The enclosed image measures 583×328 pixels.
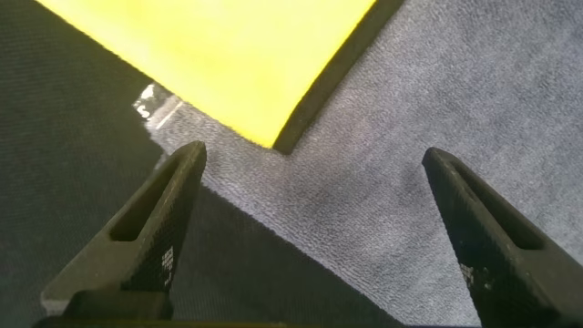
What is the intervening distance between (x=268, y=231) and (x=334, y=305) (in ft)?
0.21

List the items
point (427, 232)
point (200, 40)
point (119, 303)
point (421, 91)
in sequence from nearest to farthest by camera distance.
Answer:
point (119, 303), point (200, 40), point (421, 91), point (427, 232)

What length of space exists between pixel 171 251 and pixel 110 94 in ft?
0.29

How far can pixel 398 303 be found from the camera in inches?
6.99

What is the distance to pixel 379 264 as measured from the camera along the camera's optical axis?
0.553 ft

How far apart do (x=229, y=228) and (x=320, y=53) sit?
0.10m

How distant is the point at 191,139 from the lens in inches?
5.57

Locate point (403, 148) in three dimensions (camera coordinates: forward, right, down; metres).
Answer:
(0.152, 0.059, -0.010)

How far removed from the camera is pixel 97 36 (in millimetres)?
119

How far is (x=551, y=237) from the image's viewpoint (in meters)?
0.18

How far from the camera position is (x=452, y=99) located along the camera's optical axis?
5.84 inches

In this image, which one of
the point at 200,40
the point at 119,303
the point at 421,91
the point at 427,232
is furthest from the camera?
the point at 427,232

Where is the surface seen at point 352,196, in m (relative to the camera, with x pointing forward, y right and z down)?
(0.157, 0.033, 0.015)

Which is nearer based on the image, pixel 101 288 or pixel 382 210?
pixel 101 288

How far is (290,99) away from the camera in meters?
0.13

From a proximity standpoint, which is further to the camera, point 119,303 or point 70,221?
point 70,221

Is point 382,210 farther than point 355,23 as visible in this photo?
Yes

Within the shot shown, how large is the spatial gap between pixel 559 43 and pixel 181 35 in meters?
0.18

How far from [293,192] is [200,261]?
6.5 cm

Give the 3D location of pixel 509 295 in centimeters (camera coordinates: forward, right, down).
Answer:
(7.4, 5.6, 3.2)

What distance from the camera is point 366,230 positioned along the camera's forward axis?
0.532 feet

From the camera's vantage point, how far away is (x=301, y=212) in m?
0.16

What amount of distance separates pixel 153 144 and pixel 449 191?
0.431 feet
